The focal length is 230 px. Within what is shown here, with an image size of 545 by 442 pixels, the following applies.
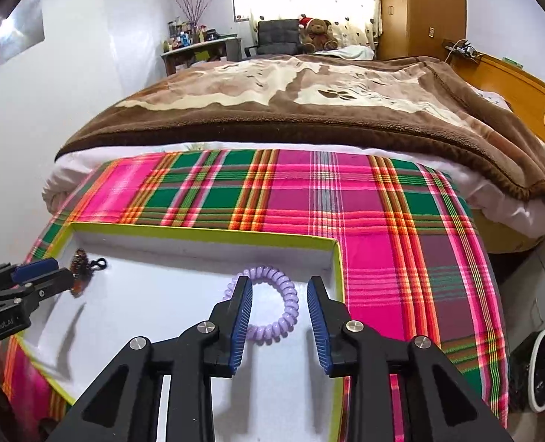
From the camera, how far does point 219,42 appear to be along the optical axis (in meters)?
1.699

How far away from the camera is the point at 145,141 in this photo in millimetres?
443

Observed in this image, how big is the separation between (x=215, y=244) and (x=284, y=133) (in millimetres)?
285

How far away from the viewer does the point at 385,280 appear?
152mm

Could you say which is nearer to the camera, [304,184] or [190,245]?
[190,245]

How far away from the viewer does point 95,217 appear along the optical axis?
0.763ft

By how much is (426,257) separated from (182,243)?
0.199 metres

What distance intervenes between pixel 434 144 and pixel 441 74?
110.3cm

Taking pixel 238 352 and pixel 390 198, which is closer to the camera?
pixel 238 352

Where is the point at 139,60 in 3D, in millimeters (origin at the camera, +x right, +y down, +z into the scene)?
(-1198, -1443, 1397)

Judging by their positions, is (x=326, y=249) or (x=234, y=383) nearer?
(x=234, y=383)

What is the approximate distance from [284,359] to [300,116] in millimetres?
386

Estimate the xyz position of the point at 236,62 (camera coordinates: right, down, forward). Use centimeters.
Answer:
(-26.9, -116.5, 137.0)

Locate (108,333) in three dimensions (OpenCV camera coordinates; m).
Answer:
(-0.132, 0.089, 0.131)

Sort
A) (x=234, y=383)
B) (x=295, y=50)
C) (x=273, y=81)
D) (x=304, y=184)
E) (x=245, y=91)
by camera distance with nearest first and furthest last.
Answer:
1. (x=234, y=383)
2. (x=304, y=184)
3. (x=245, y=91)
4. (x=273, y=81)
5. (x=295, y=50)

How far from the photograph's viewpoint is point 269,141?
392 millimetres

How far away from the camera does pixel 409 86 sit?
33.44 inches

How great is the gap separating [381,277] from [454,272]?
0.072 m

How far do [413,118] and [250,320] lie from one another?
2.032ft

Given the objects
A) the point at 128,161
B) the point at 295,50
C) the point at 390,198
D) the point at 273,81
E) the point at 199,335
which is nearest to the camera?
the point at 199,335

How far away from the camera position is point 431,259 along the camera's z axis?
15.7 centimetres

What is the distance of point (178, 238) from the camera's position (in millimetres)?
166

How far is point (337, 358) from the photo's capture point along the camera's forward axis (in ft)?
0.210
